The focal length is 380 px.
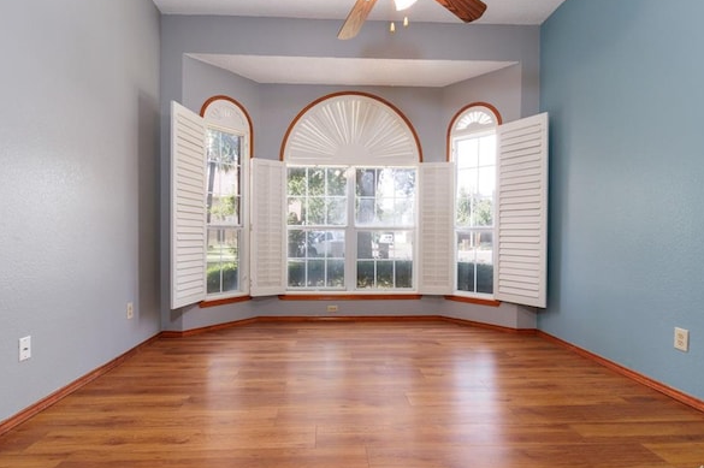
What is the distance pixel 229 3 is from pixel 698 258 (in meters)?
3.84

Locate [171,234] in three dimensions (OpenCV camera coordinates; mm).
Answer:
(-1502, 2, 3171)

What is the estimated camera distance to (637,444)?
5.63ft

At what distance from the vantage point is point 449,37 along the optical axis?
3.57 meters

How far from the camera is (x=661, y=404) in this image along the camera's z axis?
212 centimetres

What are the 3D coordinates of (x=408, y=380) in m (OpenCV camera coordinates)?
(0.37, 0.95, 2.43)

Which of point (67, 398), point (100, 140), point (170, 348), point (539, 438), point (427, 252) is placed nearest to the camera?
point (539, 438)

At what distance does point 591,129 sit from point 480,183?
1162 millimetres

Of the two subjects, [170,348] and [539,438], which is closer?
[539,438]

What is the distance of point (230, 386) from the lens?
235cm

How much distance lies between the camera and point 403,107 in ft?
13.7

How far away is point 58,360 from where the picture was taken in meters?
2.17

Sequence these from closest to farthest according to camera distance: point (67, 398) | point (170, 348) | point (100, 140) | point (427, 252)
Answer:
point (67, 398)
point (100, 140)
point (170, 348)
point (427, 252)

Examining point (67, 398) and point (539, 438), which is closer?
point (539, 438)

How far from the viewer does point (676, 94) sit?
87.3 inches

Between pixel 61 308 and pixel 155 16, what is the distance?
2624mm

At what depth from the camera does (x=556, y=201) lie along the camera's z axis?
3.34 metres

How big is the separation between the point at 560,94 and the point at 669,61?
1.06m

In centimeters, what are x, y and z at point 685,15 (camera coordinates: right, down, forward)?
(191, -125, 217)

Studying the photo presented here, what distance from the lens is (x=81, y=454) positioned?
164cm

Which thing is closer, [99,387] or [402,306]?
[99,387]

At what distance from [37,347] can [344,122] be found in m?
3.23

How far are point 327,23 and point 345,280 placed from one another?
2560 mm
